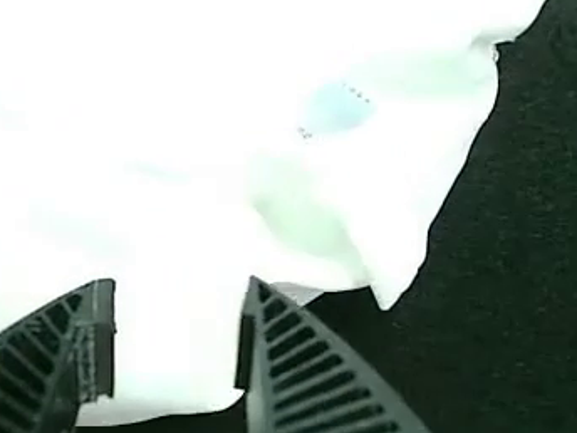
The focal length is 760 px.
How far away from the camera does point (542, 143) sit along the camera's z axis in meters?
0.217

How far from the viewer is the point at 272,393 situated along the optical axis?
0.101 m

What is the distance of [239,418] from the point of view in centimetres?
22.6

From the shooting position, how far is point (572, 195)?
0.220m

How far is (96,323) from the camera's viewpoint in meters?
0.117

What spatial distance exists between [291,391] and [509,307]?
13.7 centimetres

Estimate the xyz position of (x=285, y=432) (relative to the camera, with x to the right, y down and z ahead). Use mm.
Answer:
(0, 26, 94)

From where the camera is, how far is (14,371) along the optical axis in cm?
10.0

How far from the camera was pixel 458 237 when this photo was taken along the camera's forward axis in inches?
8.70

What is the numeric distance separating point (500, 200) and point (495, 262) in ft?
0.057

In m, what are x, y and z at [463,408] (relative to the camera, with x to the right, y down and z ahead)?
(0.048, 0.054, 0.229)

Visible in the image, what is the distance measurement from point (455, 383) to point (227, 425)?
0.065 meters

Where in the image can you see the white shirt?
(158, 118)

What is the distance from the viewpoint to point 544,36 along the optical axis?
213 mm
